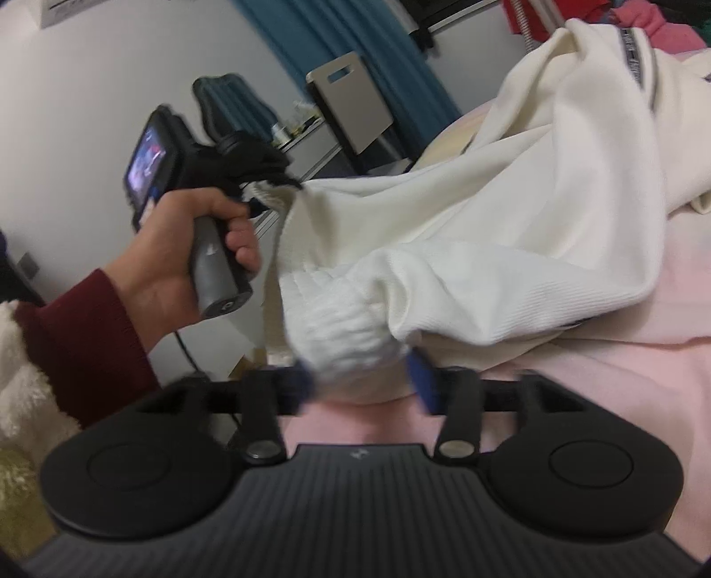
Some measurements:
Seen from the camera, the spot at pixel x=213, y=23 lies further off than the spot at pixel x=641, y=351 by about 130 cm.
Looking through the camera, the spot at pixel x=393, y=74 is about 149 cm away.
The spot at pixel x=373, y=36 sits 136 cm from the camera.
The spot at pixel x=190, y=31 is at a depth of 133 cm.
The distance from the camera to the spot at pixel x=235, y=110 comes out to 156 cm.
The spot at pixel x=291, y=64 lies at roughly 169 cm from the camera.
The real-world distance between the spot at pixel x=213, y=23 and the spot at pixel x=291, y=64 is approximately 61 cm.
